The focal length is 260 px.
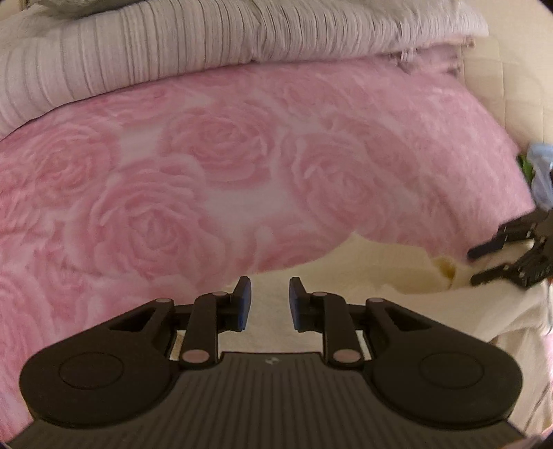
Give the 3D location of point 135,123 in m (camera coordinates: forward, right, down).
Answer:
(0.233, -0.145, -0.103)

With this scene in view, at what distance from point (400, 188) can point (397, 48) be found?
0.395 metres

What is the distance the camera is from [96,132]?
0.707 ft

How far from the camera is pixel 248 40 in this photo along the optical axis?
0.292 m

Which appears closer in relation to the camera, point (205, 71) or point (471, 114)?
point (205, 71)

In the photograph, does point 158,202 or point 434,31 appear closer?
point 158,202

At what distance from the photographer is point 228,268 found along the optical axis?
193mm

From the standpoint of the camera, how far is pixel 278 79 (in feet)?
1.066

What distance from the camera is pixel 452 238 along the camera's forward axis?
269 mm

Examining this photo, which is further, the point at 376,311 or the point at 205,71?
the point at 205,71

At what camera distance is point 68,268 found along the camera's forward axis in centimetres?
15.4

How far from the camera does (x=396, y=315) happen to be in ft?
0.266

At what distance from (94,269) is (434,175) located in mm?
420

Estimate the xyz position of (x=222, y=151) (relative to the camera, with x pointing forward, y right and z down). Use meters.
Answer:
(0.243, -0.049, -0.067)

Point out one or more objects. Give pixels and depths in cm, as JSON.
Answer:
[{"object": "ribbed pale quilt", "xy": [173, 52], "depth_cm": 25.2}, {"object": "pink blanket", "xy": [207, 172], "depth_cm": 22.7}]

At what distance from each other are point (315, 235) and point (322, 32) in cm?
33.3

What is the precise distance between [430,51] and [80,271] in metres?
0.913

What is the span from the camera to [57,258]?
154mm
